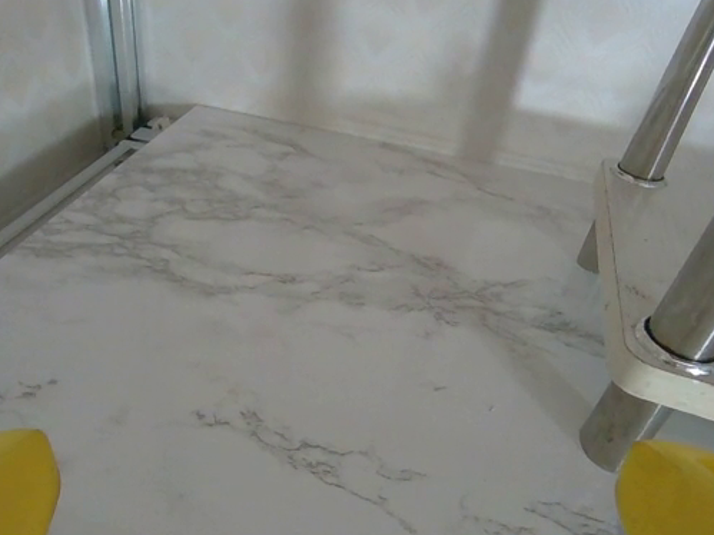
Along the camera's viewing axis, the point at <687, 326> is 19.7 centimetres out.
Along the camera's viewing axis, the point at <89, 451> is 21.0 centimetres out.
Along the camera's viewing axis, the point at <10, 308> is 26.7 centimetres out.
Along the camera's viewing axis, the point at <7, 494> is 7.9 centimetres out.
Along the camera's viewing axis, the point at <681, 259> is 26.4 centimetres out.
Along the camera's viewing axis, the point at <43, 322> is 26.2 centimetres out.
